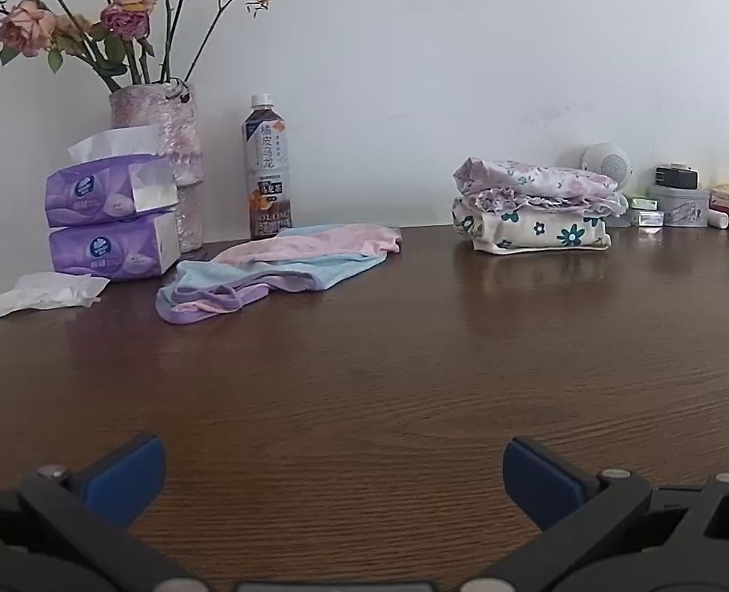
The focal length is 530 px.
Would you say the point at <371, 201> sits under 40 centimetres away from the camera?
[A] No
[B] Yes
[A]
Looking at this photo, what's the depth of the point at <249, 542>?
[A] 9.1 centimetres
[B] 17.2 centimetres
[B]
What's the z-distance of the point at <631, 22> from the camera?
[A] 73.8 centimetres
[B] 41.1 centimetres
[A]
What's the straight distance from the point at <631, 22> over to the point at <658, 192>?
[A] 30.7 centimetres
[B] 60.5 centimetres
[A]
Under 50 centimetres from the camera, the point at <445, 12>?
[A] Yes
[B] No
[B]
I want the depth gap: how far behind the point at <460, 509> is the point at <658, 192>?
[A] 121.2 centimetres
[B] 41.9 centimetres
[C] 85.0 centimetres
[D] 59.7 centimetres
[D]
